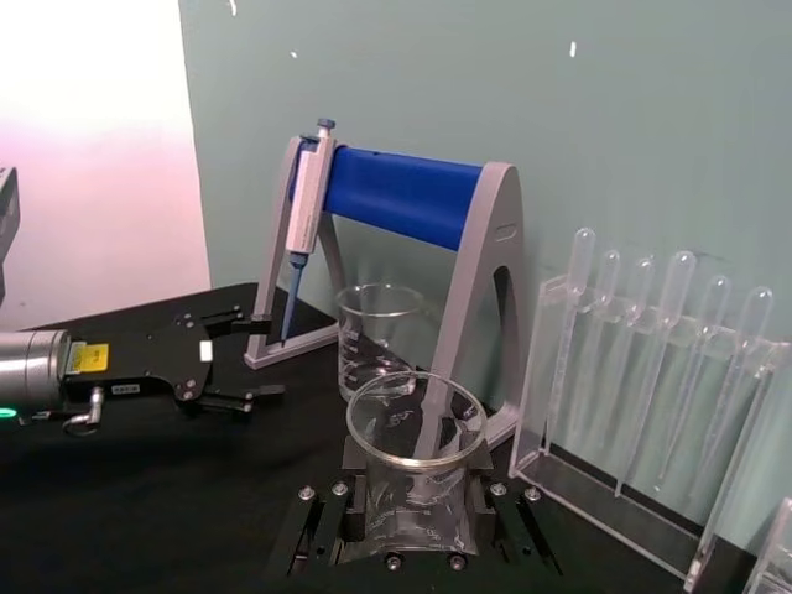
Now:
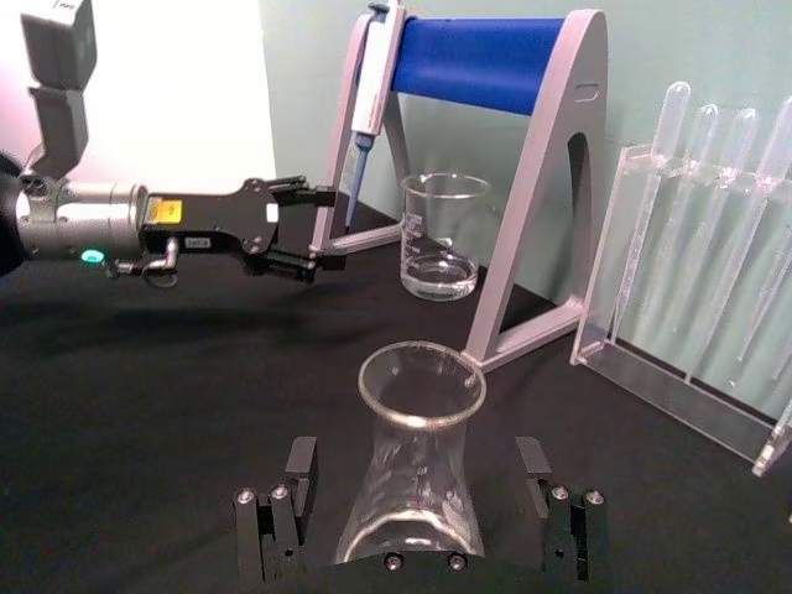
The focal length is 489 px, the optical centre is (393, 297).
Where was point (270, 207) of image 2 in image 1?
[204, 345]
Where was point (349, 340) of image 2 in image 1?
[289, 467]
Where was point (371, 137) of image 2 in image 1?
[305, 255]
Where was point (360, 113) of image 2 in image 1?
[294, 231]
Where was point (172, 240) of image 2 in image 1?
[97, 390]
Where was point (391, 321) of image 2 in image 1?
[331, 439]
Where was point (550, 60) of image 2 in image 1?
[471, 203]
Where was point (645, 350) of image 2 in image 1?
[577, 456]
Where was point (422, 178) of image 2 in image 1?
[357, 289]
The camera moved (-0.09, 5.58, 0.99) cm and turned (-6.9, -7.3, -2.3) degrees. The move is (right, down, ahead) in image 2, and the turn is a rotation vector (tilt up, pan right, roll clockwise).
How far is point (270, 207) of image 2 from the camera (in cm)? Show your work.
Match in image 1: (204, 345)
Lens distortion: small
Corrected for the turn = (204, 345) rotated by (6.9, 7.3, 2.3) degrees = (273, 279)
Disparity in y = 279 − 207 = 72 px
Pixels from centre = 279 − 297 = -18 px
Depth = (focal length × move down − pixels from centre × move ahead) ÷ disparity = (489 × 5.58 − (-18) × 0.99) ÷ 72 = (2728.62 − (-17.82)) ÷ 72 = 2746.44 ÷ 72 = 38.1 cm
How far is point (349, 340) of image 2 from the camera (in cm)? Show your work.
Match in image 1: (289, 467)
Lens distortion: small
Corrected for the turn = (289, 467) rotated by (6.9, 7.3, 2.3) degrees = (350, 398)
Disparity in y = 398 − 340 = 58 px
Pixels from centre = 398 − 297 = 101 px
Depth = (focal length × move down − pixels from centre × move ahead) ÷ disparity = (489 × 5.58 − 101 × 0.99) ÷ 58 = (2728.62 − 99.99) ÷ 58 = 2628.63 ÷ 58 = 45.3 cm
